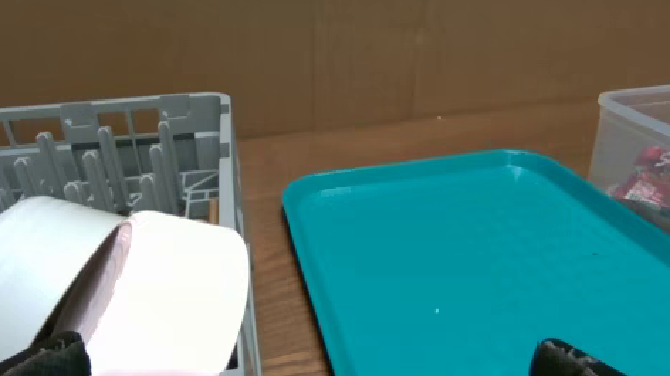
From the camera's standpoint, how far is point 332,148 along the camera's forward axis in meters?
0.58

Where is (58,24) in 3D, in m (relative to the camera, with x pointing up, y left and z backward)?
(0.177, 0.300, -0.484)

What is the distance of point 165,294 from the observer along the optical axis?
187 millimetres

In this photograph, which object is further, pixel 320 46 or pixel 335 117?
pixel 335 117

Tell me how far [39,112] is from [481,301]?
1.401 feet

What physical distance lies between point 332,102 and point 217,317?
1.545 ft

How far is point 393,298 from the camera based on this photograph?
1.142ft

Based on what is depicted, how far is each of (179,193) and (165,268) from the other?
26.3cm

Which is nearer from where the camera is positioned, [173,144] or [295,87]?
[173,144]

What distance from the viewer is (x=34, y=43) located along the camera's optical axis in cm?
48.5

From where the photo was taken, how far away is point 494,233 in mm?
420

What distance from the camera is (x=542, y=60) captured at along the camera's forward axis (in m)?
0.69

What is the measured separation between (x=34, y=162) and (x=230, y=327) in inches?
14.19

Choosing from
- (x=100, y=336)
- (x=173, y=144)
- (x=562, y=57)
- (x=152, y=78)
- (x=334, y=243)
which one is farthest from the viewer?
(x=562, y=57)

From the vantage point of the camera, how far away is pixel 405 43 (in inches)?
24.12

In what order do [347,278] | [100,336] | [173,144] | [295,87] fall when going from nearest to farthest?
[100,336] < [347,278] < [173,144] < [295,87]

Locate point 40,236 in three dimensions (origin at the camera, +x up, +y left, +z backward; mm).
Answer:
(-22, 136, -204)

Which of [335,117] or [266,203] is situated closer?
[266,203]

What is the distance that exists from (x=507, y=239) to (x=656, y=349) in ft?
0.44

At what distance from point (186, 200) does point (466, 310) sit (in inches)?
10.56

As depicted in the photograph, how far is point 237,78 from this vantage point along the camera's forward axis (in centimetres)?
57.0

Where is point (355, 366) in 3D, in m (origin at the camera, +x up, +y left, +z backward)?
(-0.115, -0.013, -0.294)

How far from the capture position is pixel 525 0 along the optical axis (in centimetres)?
63.6
